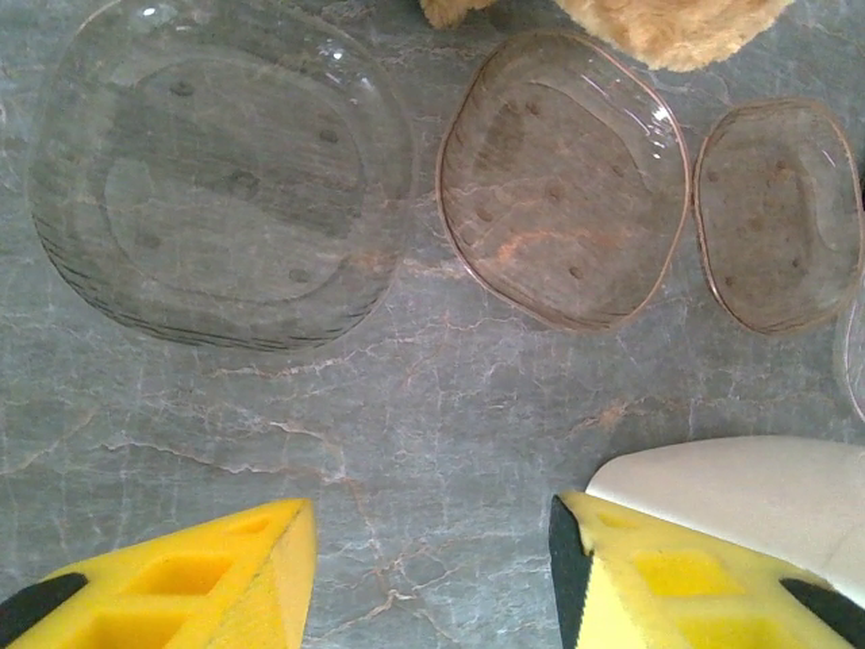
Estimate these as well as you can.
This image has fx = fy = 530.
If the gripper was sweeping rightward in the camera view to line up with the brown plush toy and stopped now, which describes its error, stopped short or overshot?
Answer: stopped short
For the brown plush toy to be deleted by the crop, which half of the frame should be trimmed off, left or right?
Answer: right
